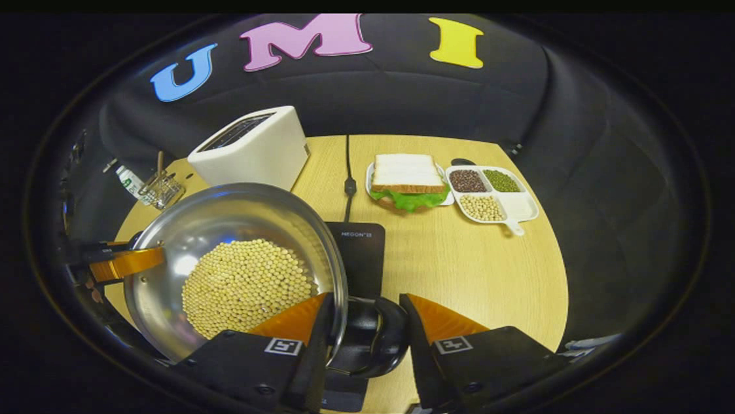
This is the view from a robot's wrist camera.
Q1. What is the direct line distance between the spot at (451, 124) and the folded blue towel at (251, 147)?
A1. not visible

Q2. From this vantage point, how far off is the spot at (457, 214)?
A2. 0.263 metres

